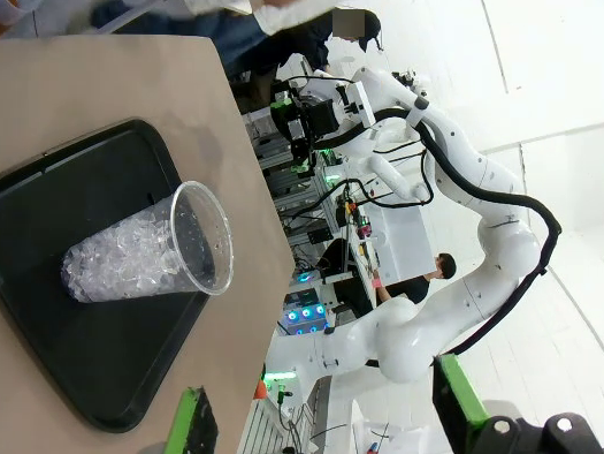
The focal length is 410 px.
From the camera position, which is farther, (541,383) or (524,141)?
(524,141)

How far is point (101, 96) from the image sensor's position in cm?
45.2

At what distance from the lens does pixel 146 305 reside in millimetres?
454

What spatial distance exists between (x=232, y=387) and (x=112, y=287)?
13.23 inches

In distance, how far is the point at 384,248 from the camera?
2.664 m

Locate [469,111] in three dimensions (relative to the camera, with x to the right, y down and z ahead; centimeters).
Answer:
(157.5, -112.6, 362.6)

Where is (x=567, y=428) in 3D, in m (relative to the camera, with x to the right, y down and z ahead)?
(0.070, 0.051, 0.084)

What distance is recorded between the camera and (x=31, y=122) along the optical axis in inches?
13.22

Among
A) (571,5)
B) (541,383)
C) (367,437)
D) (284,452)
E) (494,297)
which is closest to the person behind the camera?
(494,297)

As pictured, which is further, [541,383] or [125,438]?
[541,383]

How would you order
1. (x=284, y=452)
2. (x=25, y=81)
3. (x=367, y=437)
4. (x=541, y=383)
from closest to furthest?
(x=25, y=81)
(x=284, y=452)
(x=367, y=437)
(x=541, y=383)

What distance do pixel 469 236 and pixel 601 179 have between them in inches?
63.39

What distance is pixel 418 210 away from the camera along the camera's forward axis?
2594 millimetres

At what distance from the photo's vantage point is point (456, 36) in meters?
3.362

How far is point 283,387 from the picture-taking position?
3.095 feet

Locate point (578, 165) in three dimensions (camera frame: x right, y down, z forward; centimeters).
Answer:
(280.4, -69.9, 357.1)

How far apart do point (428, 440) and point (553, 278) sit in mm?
2944

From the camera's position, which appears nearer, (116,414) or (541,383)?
(116,414)

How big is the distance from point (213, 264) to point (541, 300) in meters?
3.697

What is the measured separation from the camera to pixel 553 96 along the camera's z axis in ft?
11.022

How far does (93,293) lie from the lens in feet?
1.104

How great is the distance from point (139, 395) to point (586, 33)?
4.396 meters

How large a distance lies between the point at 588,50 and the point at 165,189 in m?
4.210
